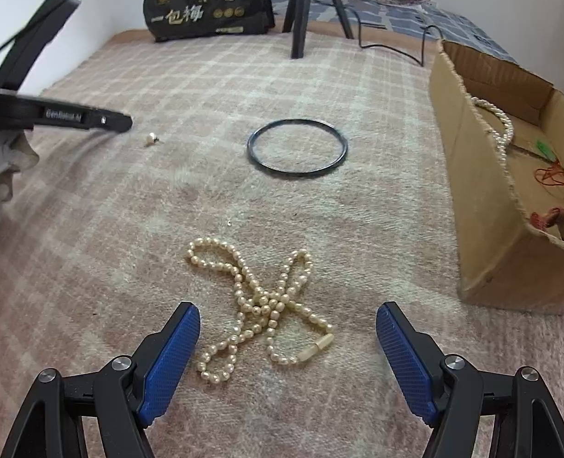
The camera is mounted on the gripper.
- What is the distance between the camera and pixel <134, 346>?
- Approximately 117 mm.
- Depth-wise, pixel <293, 210> or pixel <436, 387>: which comes first?
- Pixel <436, 387>.
- Which object lies further away from the lens, pixel <153, 162> or pixel <491, 136>?
- Pixel <153, 162>.
- Pixel <196, 212>: less than 330 mm from camera?
- Yes.
- Could you work out the distance between pixel <293, 210> and pixel <134, 346>?
- Approximately 113 mm.
- What's the z-distance of pixel <364, 50> from the camera?
- Approximately 324 mm.
